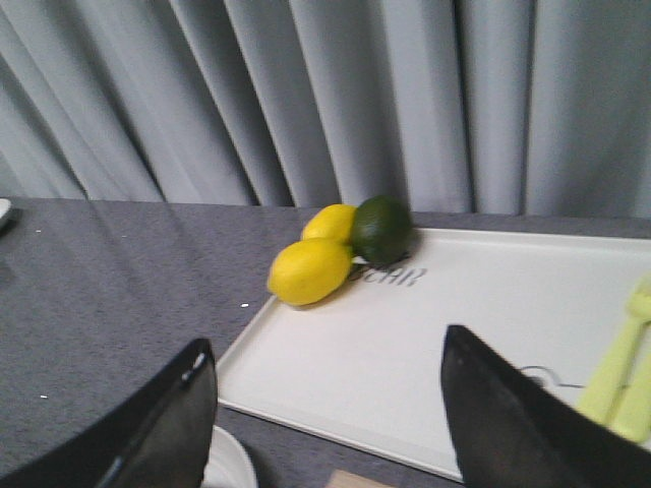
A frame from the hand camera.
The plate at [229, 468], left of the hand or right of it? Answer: Should be left.
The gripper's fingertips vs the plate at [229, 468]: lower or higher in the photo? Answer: The gripper's fingertips are higher in the photo.
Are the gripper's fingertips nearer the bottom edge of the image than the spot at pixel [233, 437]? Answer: No.
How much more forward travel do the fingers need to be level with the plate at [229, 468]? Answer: 7.4 in in the pointing direction.
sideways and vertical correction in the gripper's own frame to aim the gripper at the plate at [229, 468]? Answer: Move 2.9 in to the left and 8.7 in down.
